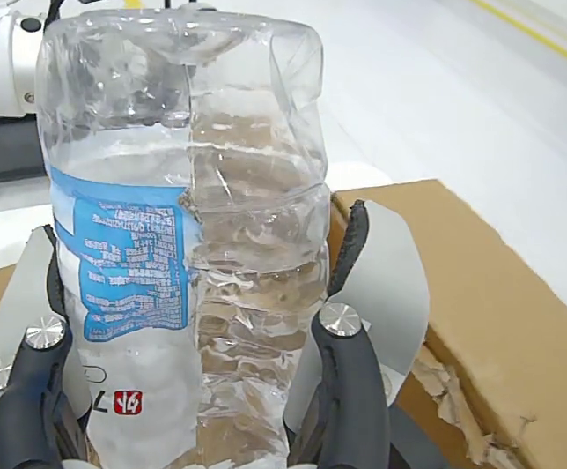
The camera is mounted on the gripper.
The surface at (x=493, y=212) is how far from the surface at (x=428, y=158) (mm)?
323
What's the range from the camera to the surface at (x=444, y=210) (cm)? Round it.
40
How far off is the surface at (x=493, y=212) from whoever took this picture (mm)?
1638
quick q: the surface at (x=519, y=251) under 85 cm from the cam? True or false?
False.
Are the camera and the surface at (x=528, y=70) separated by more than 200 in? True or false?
False.
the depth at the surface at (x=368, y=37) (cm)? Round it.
246
